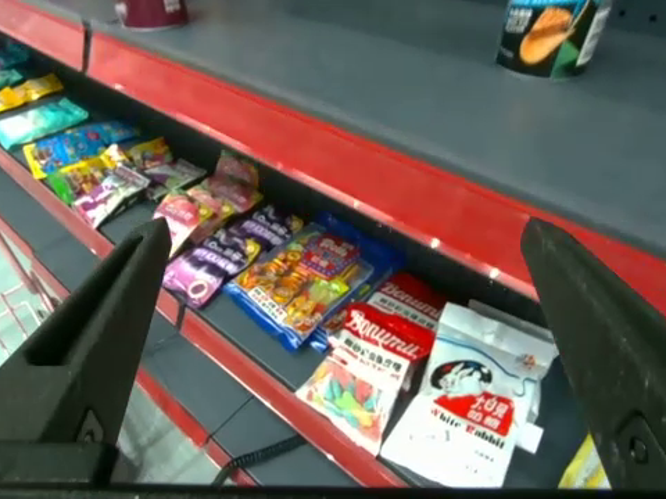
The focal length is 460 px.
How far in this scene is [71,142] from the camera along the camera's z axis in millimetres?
994

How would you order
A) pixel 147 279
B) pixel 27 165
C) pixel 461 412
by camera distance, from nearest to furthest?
pixel 147 279 < pixel 461 412 < pixel 27 165

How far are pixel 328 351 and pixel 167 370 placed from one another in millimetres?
593

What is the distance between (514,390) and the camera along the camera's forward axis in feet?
1.829

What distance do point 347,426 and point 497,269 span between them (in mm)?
395

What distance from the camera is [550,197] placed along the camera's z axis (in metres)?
0.222

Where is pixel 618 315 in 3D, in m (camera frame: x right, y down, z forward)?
(0.056, 0.013, 0.094)

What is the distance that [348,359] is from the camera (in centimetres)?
59.5

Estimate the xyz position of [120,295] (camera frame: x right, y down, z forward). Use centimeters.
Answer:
(-4.5, 1.0, 9.4)

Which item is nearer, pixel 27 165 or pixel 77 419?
pixel 77 419

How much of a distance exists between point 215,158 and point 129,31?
0.587 metres

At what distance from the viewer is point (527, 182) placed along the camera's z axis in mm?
231

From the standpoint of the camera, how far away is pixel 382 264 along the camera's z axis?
738 millimetres

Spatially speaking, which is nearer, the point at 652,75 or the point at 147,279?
the point at 147,279

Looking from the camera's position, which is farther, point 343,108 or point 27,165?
point 27,165

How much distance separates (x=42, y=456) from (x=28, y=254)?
155.7 centimetres

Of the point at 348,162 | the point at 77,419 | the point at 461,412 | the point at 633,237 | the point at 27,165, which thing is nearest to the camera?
the point at 77,419

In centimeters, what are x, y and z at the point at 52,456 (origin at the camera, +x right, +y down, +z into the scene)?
(-3.9, 2.9, 6.1)

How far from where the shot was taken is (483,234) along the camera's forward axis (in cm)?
23.3

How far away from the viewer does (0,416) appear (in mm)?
66

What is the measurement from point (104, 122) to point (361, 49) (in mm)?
933

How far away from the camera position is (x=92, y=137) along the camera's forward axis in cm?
102.8

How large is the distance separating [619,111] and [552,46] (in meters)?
0.061
